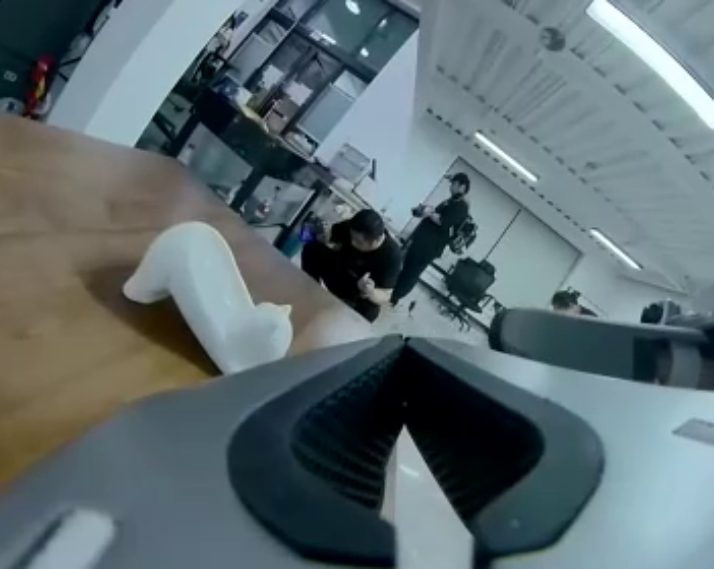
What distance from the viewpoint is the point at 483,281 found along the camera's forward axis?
446.8 centimetres

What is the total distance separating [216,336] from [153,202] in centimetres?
26.9

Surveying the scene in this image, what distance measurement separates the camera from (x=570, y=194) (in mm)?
3624

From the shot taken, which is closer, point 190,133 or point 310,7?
point 190,133

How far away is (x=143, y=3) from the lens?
22.53 inches

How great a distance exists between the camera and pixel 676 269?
3.209 metres

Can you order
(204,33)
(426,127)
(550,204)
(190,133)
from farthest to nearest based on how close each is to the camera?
(426,127)
(550,204)
(190,133)
(204,33)

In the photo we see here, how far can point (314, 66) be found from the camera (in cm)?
550.2

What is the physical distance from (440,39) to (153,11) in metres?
3.198

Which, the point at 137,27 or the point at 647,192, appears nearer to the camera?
the point at 137,27

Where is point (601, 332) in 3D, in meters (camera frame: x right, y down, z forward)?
(0.096, 0.025, 0.105)

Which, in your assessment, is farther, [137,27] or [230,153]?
[230,153]

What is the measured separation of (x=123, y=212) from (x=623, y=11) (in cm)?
216.2

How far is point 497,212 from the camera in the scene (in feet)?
13.799

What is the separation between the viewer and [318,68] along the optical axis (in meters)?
5.499

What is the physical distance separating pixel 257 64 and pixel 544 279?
24.195 feet

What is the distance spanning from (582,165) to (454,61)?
216.2 cm

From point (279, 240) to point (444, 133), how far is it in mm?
3745

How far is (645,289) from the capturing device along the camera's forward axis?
3824 mm

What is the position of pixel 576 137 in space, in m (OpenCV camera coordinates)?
(2.486, -1.541, 2.633)

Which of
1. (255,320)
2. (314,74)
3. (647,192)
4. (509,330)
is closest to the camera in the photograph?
(509,330)

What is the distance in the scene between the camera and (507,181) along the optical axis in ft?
13.336

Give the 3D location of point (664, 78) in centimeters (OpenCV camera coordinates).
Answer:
(179.6, -107.4, 97.0)
